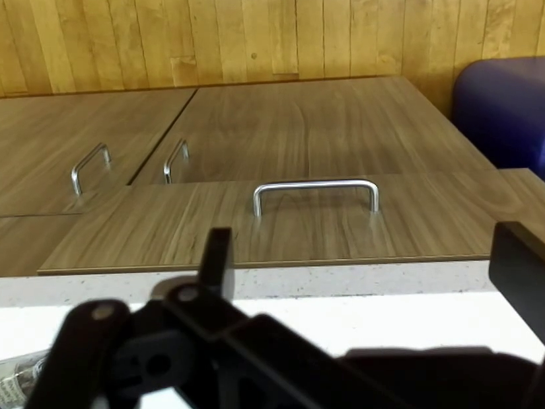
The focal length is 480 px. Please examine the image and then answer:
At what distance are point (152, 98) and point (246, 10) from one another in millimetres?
268

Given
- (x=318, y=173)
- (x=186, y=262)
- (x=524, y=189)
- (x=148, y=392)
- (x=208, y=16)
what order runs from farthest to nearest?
(x=208, y=16), (x=318, y=173), (x=524, y=189), (x=186, y=262), (x=148, y=392)

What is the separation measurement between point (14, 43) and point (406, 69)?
2.776 feet

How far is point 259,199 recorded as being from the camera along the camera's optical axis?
0.431 metres

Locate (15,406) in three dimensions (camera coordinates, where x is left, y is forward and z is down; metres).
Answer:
(0.180, 0.342, 0.141)

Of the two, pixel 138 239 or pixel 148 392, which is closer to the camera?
pixel 148 392

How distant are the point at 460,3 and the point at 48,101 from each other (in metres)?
0.876

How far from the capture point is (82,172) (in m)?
0.623

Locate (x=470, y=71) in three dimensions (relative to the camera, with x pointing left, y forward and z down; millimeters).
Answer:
(-409, 998, -275)

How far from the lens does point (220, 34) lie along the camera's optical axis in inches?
40.06

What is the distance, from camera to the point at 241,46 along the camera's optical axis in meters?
1.029

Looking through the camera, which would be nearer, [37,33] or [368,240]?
[368,240]

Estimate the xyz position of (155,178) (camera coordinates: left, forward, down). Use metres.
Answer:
(0.143, 0.592, -0.032)

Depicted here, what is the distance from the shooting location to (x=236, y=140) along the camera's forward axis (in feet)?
2.298

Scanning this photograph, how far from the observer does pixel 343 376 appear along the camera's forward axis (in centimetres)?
8.1

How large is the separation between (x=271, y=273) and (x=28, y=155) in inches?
20.04

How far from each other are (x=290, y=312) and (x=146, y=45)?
866 mm

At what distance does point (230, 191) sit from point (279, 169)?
5.26 inches

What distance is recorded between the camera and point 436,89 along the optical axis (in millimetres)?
1068

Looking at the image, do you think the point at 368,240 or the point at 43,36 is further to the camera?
the point at 43,36

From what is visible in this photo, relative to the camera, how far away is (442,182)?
1.535ft

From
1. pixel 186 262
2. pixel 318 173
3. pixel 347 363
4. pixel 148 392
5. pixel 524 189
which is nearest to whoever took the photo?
pixel 347 363

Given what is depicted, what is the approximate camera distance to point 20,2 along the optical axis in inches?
39.04
